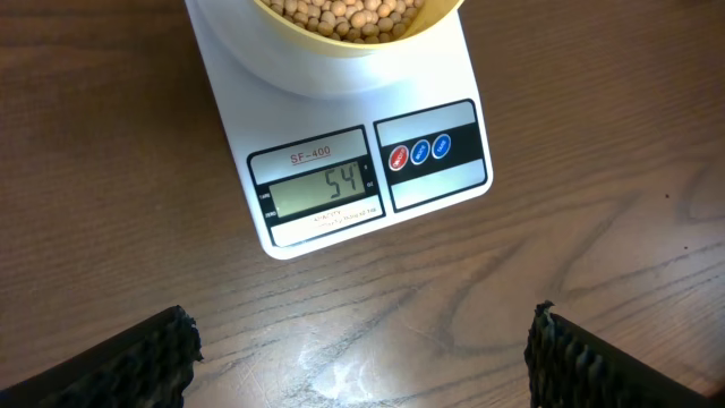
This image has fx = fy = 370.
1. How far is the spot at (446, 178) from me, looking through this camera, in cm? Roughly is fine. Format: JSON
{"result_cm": 23}
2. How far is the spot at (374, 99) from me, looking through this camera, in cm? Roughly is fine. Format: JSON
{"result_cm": 21}
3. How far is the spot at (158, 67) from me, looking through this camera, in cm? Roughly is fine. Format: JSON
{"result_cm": 20}
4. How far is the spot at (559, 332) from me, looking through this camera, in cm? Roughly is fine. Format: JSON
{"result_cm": 9}
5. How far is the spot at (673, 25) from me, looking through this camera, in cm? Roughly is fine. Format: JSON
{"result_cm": 30}
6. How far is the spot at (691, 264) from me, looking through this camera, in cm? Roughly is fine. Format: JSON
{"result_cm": 31}
